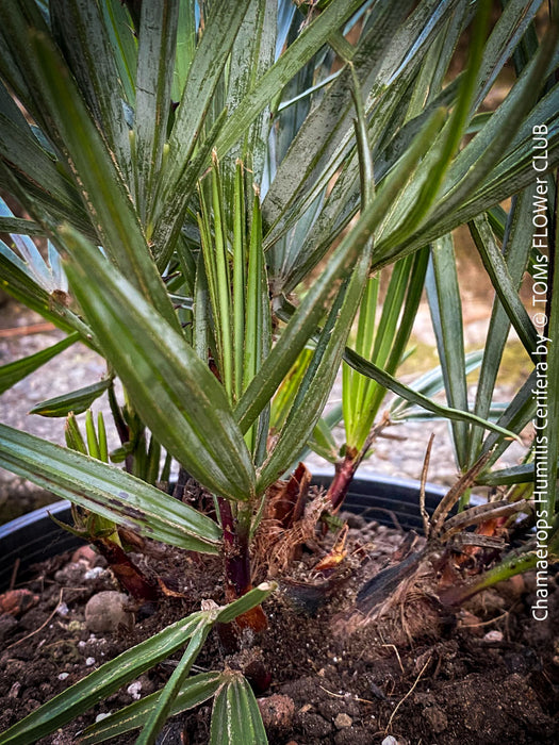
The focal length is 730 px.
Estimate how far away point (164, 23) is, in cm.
22.7
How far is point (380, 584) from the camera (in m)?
0.326
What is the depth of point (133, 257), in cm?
22.3
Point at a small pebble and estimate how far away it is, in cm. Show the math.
Location: (108, 612)
Edges: (85, 615), (129, 611)
Size in pixels = √((129 - 85)² + (615 - 611)²) = 44 px
Physical size ≈ 2.1 cm
Distance = focal length · physical size / size in pixels = 730 · 2.1 / 44 = 34.8 cm
